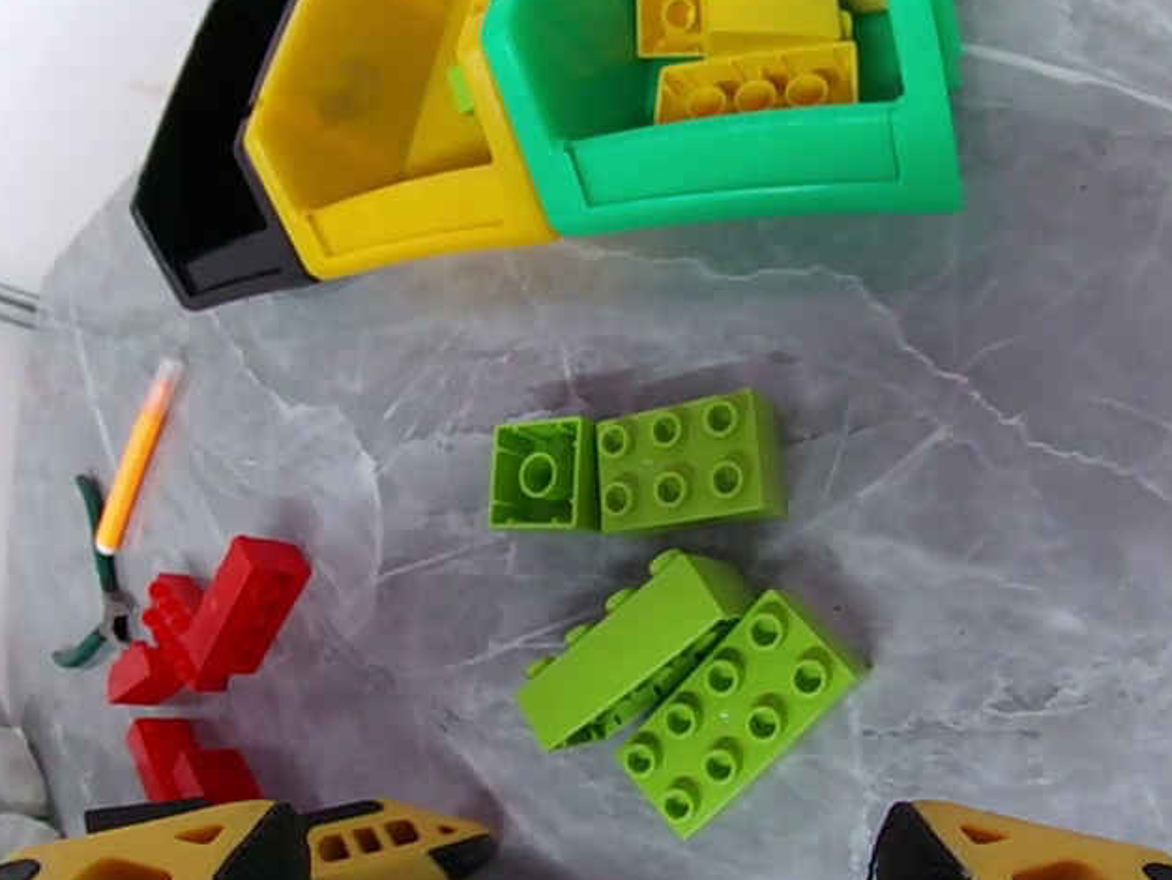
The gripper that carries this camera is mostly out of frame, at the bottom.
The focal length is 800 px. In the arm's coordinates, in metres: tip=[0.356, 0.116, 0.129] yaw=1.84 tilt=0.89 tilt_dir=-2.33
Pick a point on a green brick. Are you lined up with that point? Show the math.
Green brick: at (774, 674)
Spot straight below the gripper: (846, 742)
Error right in the picture ≈ -0.013 m
Error up in the picture ≈ 0.020 m
Picture right, in the arm's axes = (cos(yaw), sin(yaw)) = (cos(1.84), sin(1.84)) = (-0.266, 0.964)
Picture up, in the arm's axes = (-sin(yaw), cos(yaw)) = (-0.964, -0.266)
Move = error right × picture right + error up × picture up = -0.013 × (-0.266, 0.964) + 0.020 × (-0.964, -0.266) = (-0.016, -0.018) m
Goal = tip + move = (0.356, 0.116) + (-0.016, -0.018) = (0.340, 0.098) m
Distance to move = √((-0.016)² + (-0.018)²) = 0.024 m
Lined up (within 0.02 m)? 0.024 ≥ 0.02, so no
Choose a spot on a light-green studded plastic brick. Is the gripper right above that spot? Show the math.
Light-green studded plastic brick: at (545, 487)
Spot straight below the gripper: (846, 742)
Error right in the picture ≈ -0.082 m
Error up in the picture ≈ 0.075 m
Picture right, in the arm's axes = (cos(yaw), sin(yaw)) = (cos(1.84), sin(1.84)) = (-0.266, 0.964)
Picture up, in the arm's axes = (-sin(yaw), cos(yaw)) = (-0.964, -0.266)
Move = error right × picture right + error up × picture up = -0.082 × (-0.266, 0.964) + 0.075 × (-0.964, -0.266) = (-0.050, -0.099) m
Goal = tip + move = (0.356, 0.116) + (-0.050, -0.099) = (0.306, 0.017) m
Distance to move = √((-0.050)² + (-0.099)²) = 0.111 m
Lined up (within 0.02 m)? 0.111 ≥ 0.02, so no
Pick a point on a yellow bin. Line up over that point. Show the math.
Yellow bin: at (373, 128)
Spot straight below the gripper: (846, 742)
Error right in the picture ≈ -0.163 m
Error up in the picture ≈ 0.237 m
Picture right, in the arm's axes = (cos(yaw), sin(yaw)) = (cos(1.84), sin(1.84)) = (-0.266, 0.964)
Picture up, in the arm's axes = (-sin(yaw), cos(yaw)) = (-0.964, -0.266)
Move = error right × picture right + error up × picture up = -0.163 × (-0.266, 0.964) + 0.237 × (-0.964, -0.266) = (-0.185, -0.220) m
Goal = tip + move = (0.356, 0.116) + (-0.185, -0.220) = (0.171, -0.104) m
Distance to move = √((-0.185)² + (-0.220)²) = 0.287 m
Lined up before moving (within 0.02 m)? 0.287 ≥ 0.02, so no
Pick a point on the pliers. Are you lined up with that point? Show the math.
Pliers: at (113, 622)
Spot straight below the gripper: (846, 742)
Error right in the picture ≈ -0.410 m
Error up in the picture ≈ 0.033 m
Picture right, in the arm's axes = (cos(yaw), sin(yaw)) = (cos(1.84), sin(1.84)) = (-0.266, 0.964)
Picture up, in the arm's axes = (-sin(yaw), cos(yaw)) = (-0.964, -0.266)
Move = error right × picture right + error up × picture up = -0.410 × (-0.266, 0.964) + 0.033 × (-0.964, -0.266) = (0.077, -0.404) m
Goal = tip + move = (0.356, 0.116) + (0.077, -0.404) = (0.433, -0.288) m
Distance to move = √(0.077² + (-0.404)²) = 0.411 m
Lined up (within 0.02 m)? 0.411 ≥ 0.02, so no
